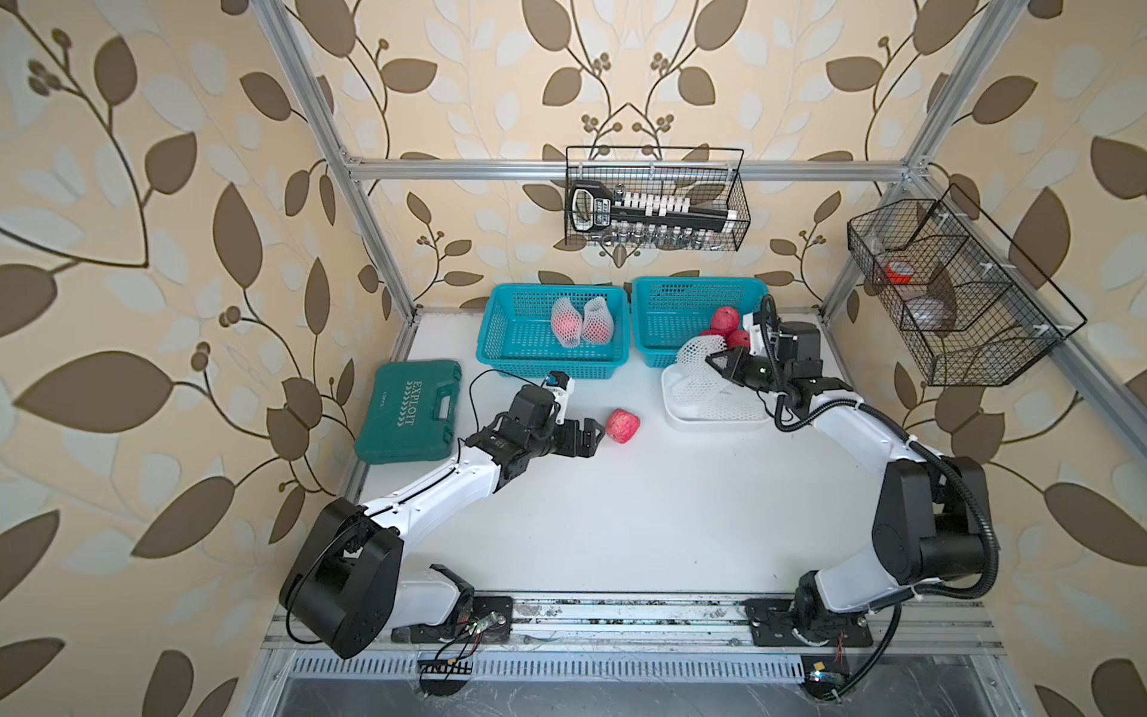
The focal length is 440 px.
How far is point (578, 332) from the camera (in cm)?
111.0
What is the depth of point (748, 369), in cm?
79.0
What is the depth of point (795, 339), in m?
0.68
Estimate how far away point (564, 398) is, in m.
0.79
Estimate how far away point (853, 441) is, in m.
0.56
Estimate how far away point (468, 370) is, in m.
1.10
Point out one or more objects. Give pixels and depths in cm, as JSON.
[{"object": "green plastic tool case", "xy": [411, 414], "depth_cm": 96.5}]
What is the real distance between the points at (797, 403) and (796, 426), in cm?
6.5
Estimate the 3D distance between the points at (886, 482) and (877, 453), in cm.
5.1
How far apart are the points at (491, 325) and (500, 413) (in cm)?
45.5
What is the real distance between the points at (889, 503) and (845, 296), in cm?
86.6
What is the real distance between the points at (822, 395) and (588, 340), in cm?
60.8
